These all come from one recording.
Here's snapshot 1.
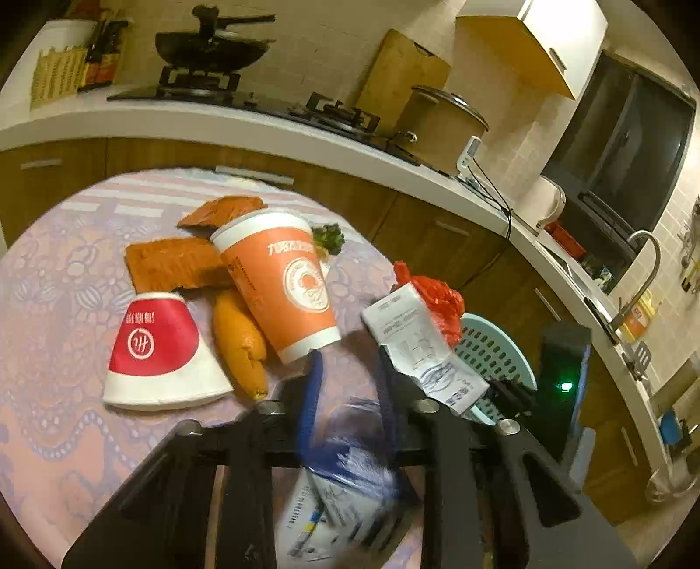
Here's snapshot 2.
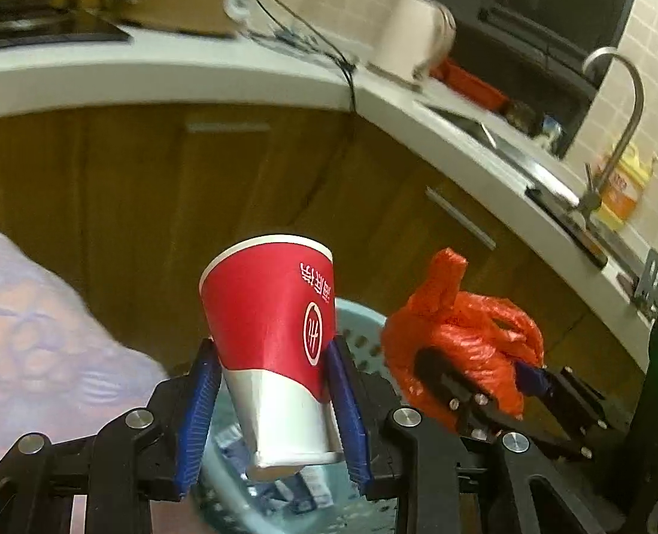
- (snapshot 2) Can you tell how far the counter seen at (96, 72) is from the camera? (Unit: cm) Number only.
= 27.3
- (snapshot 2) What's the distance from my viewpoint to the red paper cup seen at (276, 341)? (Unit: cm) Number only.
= 10.5
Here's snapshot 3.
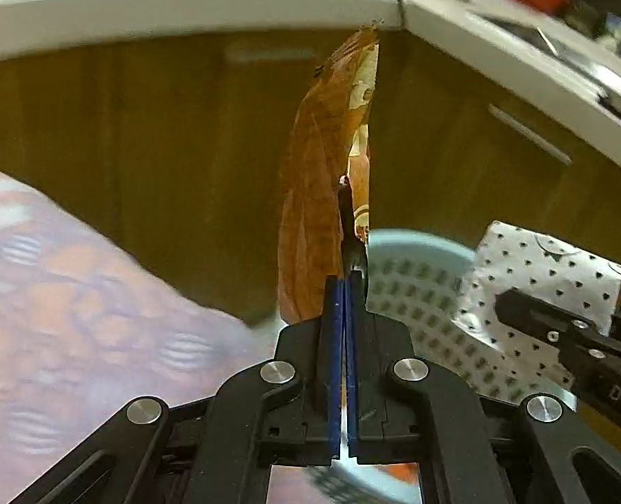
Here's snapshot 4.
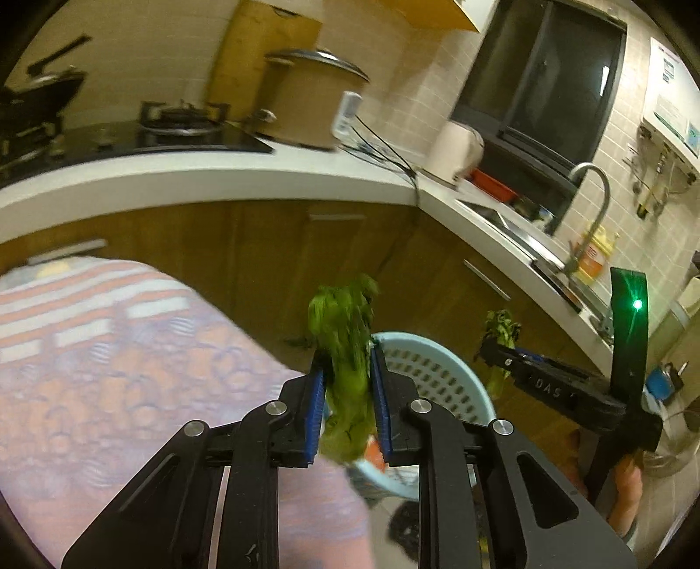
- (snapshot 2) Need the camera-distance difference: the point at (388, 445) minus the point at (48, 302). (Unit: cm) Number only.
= -12.2
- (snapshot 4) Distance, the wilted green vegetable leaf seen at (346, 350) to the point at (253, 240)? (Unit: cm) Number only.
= 39.6
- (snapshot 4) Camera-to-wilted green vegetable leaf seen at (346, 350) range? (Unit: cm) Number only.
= 10.5
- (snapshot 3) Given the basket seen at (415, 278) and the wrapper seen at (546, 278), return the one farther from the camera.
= basket
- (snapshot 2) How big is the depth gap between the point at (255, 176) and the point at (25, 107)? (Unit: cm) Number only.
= 34.1
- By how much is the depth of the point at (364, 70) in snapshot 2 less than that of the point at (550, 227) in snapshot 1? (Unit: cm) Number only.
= 25.5
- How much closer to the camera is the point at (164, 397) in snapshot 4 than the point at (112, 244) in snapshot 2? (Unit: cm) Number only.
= 28.3
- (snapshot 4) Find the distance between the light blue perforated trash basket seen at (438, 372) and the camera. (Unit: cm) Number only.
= 44.3
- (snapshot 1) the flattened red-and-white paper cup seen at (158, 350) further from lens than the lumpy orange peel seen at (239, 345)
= No
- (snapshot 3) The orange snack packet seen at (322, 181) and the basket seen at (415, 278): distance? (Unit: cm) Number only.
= 32.8
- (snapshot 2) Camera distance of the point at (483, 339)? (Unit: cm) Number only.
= 18.1
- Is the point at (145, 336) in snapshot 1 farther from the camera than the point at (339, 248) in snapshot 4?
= No
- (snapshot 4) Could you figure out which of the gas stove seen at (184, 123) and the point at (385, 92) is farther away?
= point at (385, 92)
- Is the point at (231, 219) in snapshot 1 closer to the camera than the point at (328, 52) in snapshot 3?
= Yes
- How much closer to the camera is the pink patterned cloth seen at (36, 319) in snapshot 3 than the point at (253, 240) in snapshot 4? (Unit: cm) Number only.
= 24.8
